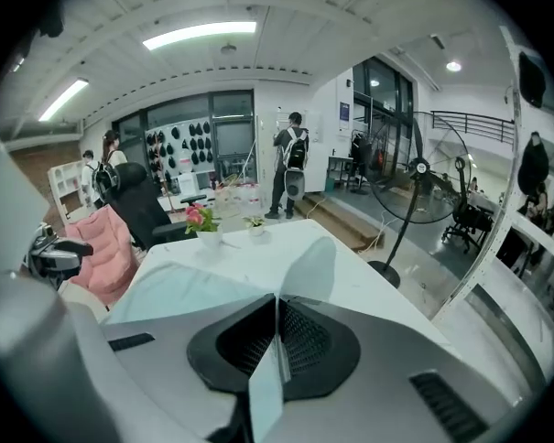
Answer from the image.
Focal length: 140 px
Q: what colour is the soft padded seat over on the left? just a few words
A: pink
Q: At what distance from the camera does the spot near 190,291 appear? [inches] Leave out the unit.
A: 11.1
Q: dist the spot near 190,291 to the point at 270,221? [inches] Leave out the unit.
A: 77.6
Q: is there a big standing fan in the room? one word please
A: yes
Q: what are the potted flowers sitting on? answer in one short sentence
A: the potted flowers are on the white table.
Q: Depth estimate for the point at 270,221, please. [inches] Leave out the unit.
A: 88.4
